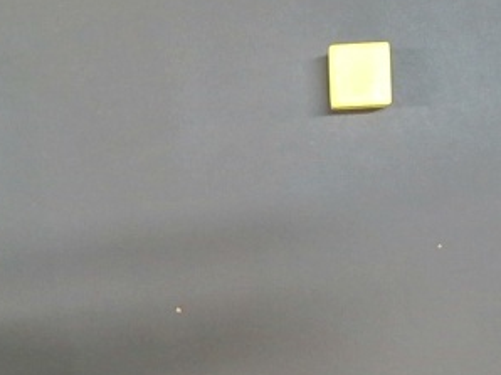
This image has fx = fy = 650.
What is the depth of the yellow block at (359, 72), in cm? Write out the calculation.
Physical span ≈ 5.0 cm
Edge pixels: (358, 44), (361, 108)
Span in pixels = √((361 - 358)² + (108 - 44)²) = 64 px
Depth = focal length · physical span / span in pixels = 650 · 5.0 / 64 = 50.8 cm
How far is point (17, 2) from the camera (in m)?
0.560
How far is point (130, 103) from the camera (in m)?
0.569
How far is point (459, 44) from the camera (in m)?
0.551
